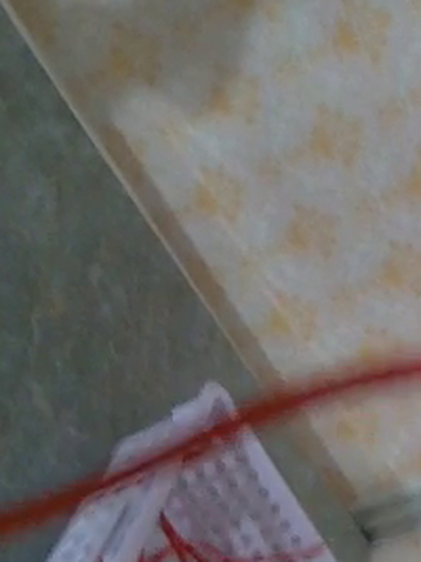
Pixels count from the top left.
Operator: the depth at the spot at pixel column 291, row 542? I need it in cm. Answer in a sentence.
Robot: The range from the camera to the spot at pixel column 291, row 542 is 54.4 centimeters.
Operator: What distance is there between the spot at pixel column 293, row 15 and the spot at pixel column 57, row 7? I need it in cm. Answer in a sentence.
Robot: The distance separating the spot at pixel column 293, row 15 and the spot at pixel column 57, row 7 is roughly 20.3 centimeters.
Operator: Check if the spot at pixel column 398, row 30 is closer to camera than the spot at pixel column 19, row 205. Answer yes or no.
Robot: No
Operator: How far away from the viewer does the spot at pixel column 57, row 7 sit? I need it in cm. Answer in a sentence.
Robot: Relative to the camera, the spot at pixel column 57, row 7 sits at a depth of 73.4 centimeters.
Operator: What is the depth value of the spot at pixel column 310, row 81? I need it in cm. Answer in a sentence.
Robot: From the viewpoint of this photo, the spot at pixel column 310, row 81 is 70.7 centimeters away.
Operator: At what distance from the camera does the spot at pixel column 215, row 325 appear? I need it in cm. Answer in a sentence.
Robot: The spot at pixel column 215, row 325 has a depth from the camera of 73.4 centimeters.
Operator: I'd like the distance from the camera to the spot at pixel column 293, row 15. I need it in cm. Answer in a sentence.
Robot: Along the camera's viewing axis, the spot at pixel column 293, row 15 is 68.7 centimeters out.
